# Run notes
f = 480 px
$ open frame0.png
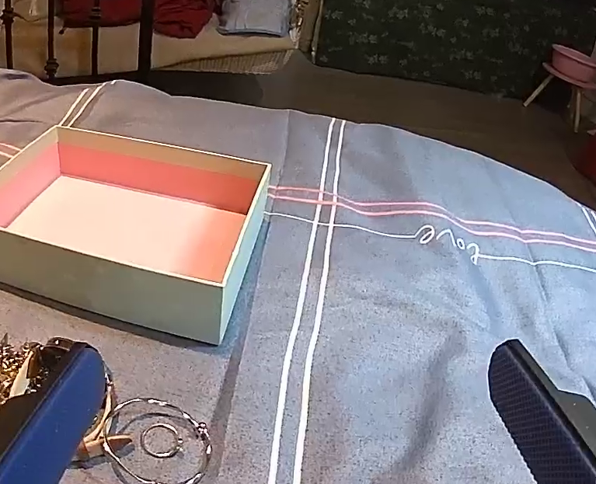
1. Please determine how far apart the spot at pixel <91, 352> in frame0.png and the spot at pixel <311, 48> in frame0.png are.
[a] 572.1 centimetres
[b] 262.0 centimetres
b
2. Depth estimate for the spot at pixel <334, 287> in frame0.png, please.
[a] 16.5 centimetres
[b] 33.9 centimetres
b
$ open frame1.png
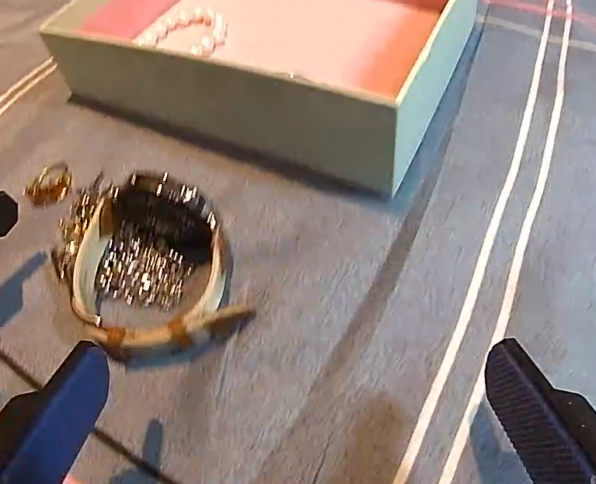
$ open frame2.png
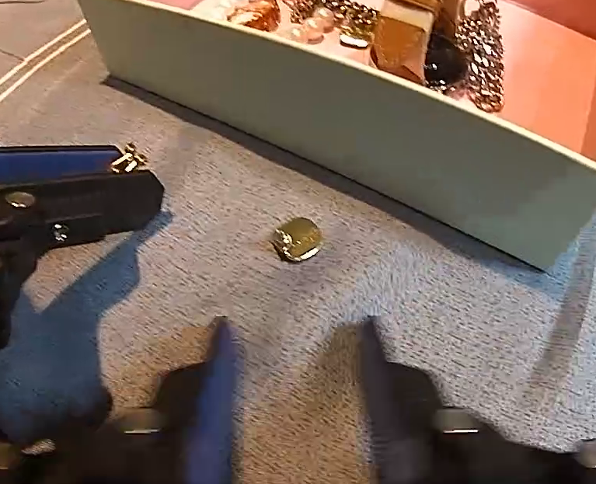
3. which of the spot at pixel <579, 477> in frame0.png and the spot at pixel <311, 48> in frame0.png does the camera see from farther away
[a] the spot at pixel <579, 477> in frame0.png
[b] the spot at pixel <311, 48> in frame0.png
b
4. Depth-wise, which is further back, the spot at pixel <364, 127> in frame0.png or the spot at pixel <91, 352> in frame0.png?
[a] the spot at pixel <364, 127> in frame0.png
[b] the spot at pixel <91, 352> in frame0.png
a
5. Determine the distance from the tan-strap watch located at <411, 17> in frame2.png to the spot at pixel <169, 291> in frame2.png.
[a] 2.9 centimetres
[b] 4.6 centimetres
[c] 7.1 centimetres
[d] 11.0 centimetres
d
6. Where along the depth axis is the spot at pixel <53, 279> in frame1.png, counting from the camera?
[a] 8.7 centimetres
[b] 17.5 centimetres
b
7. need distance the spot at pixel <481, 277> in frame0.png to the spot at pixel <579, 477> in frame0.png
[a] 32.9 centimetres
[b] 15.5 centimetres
a
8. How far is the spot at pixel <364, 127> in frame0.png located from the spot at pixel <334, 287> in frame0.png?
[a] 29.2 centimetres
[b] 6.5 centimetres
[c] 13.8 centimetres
a
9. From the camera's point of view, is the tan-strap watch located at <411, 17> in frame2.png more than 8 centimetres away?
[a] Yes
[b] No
a
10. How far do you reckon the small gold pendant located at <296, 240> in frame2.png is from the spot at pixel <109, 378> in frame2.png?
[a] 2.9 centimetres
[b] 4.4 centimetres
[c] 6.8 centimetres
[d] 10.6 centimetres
c
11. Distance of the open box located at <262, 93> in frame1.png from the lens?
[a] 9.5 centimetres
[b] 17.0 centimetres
b
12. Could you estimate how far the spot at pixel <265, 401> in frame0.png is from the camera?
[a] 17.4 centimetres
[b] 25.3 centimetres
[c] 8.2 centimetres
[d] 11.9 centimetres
b
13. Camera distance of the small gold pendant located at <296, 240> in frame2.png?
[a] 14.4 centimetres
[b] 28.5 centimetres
a
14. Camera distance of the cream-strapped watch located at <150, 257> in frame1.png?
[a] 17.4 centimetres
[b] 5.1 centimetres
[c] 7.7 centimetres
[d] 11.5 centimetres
a
